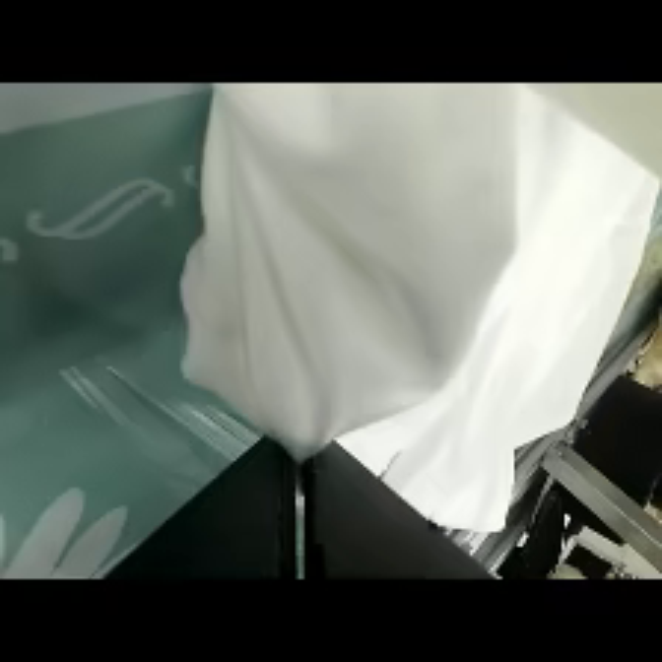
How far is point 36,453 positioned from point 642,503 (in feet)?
1.790

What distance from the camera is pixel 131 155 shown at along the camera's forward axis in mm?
136

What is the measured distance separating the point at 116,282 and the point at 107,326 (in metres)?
0.010

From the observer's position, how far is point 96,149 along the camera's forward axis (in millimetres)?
129

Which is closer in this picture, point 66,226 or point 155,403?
point 66,226

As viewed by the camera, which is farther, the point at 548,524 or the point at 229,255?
the point at 548,524

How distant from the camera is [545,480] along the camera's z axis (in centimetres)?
60.8

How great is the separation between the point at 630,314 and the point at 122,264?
1.919 feet

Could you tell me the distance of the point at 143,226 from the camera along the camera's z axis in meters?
0.145

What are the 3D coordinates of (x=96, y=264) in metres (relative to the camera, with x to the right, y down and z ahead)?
(-0.042, -0.015, 0.140)

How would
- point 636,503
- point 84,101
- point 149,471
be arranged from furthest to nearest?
1. point 636,503
2. point 149,471
3. point 84,101

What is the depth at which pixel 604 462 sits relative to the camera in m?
0.584

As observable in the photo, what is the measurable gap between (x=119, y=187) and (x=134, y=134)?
0.034 feet

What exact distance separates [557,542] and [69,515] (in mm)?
583

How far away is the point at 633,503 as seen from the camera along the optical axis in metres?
0.516

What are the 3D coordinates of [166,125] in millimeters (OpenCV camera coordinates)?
(-28, -42, 139)

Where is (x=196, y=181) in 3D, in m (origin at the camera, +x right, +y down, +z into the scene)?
(-0.024, -0.034, 0.151)

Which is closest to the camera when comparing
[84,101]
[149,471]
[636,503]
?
[84,101]

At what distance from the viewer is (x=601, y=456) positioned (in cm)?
58.7

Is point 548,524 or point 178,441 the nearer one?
point 178,441

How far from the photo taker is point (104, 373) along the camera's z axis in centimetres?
15.6

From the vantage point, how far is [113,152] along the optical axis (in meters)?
0.132

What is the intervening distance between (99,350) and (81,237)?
0.027 meters
